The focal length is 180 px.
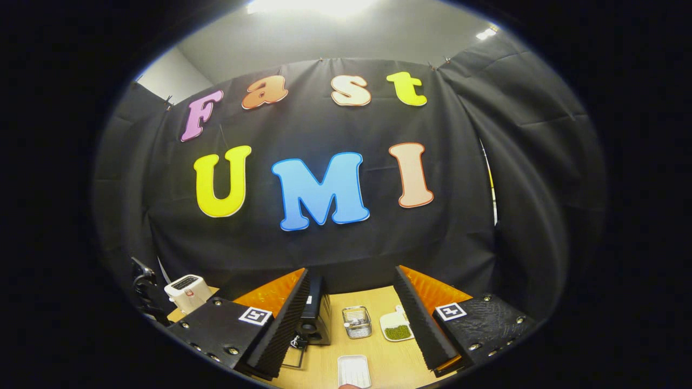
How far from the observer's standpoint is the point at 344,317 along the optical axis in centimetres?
40.9

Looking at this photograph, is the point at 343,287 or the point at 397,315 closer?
the point at 397,315

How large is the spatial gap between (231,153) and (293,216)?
1.361 ft

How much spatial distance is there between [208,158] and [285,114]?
41.5cm

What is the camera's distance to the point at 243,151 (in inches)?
23.72

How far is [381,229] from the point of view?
66.7cm

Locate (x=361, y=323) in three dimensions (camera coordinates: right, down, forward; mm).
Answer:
(43, 409, 376)

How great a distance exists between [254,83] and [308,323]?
110.5 cm

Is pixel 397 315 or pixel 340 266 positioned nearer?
pixel 397 315

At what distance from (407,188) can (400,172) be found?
3.15 inches

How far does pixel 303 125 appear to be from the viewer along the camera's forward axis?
64.1cm

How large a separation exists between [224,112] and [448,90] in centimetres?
120.3

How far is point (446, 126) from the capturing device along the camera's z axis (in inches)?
27.14

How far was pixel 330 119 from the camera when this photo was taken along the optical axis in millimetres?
655

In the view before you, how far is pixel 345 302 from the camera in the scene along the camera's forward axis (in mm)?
564

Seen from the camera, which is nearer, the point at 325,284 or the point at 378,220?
the point at 325,284

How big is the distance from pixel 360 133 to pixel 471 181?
570 millimetres

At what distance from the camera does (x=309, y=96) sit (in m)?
0.644

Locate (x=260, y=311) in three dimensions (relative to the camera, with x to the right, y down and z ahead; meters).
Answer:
(-0.047, 0.069, 0.066)

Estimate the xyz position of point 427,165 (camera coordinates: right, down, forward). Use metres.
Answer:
(0.354, -0.169, 0.690)

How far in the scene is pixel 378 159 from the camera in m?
0.676
